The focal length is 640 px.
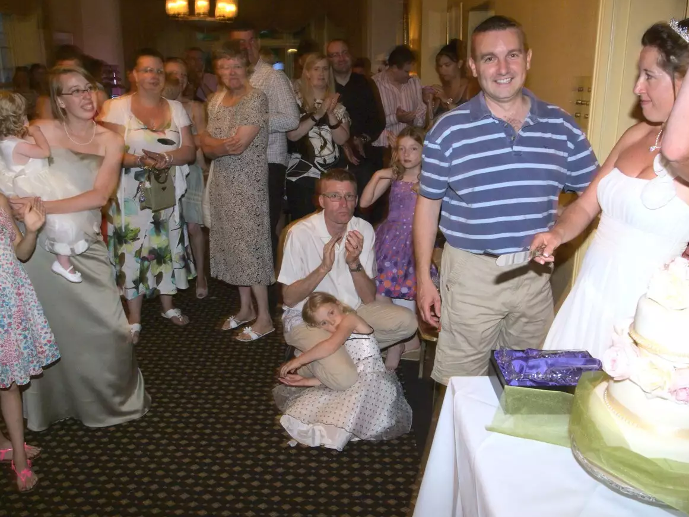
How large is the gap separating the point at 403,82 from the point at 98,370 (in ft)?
11.6

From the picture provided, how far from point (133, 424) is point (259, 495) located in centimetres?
83

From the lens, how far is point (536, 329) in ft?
7.18

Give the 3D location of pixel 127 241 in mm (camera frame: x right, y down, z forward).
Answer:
(-1263, -101, 3664)

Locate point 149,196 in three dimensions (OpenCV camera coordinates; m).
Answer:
(-1.12, -0.36, 3.62)

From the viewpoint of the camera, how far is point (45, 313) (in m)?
2.57

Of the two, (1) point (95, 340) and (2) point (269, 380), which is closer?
(1) point (95, 340)

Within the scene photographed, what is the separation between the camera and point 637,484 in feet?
3.53

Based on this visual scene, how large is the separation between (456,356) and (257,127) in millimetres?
1983

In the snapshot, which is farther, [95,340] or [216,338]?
[216,338]

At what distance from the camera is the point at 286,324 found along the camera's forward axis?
302cm

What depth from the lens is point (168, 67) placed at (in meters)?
4.56

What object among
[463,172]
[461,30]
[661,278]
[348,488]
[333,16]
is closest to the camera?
[661,278]

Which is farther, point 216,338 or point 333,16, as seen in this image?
point 333,16

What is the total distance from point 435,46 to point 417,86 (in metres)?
1.92

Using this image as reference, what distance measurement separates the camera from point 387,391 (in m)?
2.81

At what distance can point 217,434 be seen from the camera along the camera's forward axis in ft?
9.23

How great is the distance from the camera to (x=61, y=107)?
261cm

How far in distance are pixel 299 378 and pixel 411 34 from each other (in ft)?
21.7

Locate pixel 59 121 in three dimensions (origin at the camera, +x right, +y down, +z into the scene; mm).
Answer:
(-1202, -577, 2627)

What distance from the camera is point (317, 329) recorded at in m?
2.85

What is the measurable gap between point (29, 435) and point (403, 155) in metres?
2.19

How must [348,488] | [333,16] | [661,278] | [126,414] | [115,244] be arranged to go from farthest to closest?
1. [333,16]
2. [115,244]
3. [126,414]
4. [348,488]
5. [661,278]
